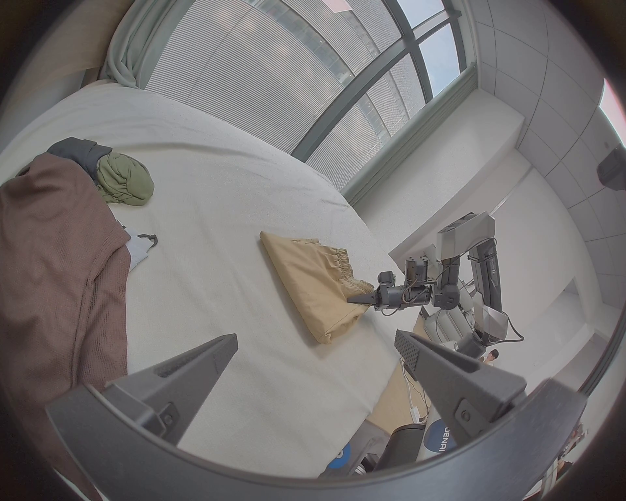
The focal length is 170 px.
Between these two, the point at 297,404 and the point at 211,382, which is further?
the point at 297,404

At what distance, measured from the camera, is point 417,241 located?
2237mm

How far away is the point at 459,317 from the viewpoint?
1.670 metres

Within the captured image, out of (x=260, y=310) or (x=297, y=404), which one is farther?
(x=260, y=310)

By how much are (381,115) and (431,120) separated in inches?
27.90

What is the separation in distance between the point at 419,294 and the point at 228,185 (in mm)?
568

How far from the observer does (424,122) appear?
1.400 meters

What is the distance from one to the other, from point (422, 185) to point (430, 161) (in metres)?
0.329

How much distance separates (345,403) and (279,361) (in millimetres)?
146

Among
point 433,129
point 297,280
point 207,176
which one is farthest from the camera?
point 433,129

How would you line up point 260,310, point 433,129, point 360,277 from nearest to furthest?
1. point 260,310
2. point 360,277
3. point 433,129

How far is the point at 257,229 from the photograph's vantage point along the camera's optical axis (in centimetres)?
38.5

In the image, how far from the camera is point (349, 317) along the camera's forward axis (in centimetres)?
31.4

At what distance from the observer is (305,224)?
568 mm

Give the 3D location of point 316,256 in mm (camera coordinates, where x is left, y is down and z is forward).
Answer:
(-8, 13, 408)

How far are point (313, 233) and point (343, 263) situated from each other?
0.174m

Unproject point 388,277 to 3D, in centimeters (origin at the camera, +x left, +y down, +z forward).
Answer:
(-19.4, 6.9, 41.2)

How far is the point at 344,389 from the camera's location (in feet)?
0.819

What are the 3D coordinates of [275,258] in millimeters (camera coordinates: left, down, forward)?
(73, 14, 328)

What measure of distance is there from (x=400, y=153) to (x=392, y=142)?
22.7cm

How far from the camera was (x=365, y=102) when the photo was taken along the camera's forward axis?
46.04 inches

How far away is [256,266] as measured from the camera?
315 millimetres

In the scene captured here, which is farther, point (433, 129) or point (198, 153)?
point (433, 129)
